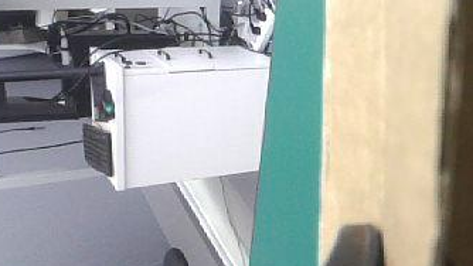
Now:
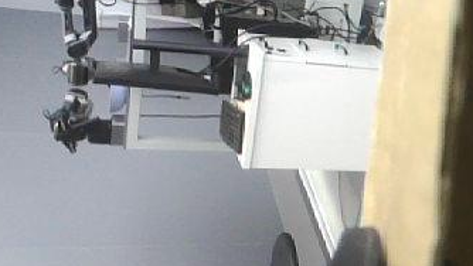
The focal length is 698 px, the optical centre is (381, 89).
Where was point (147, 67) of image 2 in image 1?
out of view
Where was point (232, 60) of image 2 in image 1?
[88, 80]
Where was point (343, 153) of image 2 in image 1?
[222, 158]
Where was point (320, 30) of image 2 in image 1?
[179, 37]
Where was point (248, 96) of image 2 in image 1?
[111, 116]
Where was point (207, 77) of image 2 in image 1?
[62, 102]
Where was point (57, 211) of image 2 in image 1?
out of view
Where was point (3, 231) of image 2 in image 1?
out of view
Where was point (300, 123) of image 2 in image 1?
[173, 135]
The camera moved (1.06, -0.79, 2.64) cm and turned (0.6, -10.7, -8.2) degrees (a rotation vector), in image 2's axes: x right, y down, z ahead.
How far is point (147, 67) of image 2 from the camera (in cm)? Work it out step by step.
Match in image 1: out of view, so can't triangulate
Estimated depth ≈ 260.7 cm
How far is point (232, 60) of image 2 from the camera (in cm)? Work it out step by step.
Match in image 1: (88, 80)
Lens distortion: small
Corrected for the turn = (88, 80) rotated by (-0.6, 10.7, 8.2) degrees = (235, 57)
Parallax in x = 235 − 232 = 3 px, too small to triangulate
Estimated depth ≈ 271.7 cm
